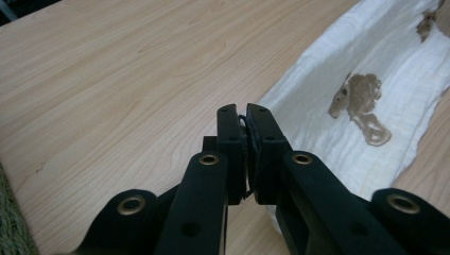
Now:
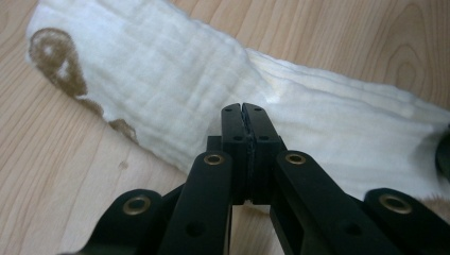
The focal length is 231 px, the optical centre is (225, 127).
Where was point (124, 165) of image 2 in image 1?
hidden
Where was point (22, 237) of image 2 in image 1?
hidden
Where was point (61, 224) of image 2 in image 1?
hidden
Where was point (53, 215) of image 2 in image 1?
hidden
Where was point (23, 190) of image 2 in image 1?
hidden
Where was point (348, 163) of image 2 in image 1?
[404, 173]
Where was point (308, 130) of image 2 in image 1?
[383, 148]
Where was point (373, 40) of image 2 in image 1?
[441, 113]
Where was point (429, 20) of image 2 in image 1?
out of view
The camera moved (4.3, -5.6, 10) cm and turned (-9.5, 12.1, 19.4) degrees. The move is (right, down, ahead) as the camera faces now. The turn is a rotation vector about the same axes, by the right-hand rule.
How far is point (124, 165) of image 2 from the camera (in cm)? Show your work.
Match in image 1: hidden, so can't triangulate
Estimated depth ≈ 11.0 cm
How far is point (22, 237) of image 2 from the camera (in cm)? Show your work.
Match in image 1: hidden, so can't triangulate
Estimated depth ≈ 9.8 cm
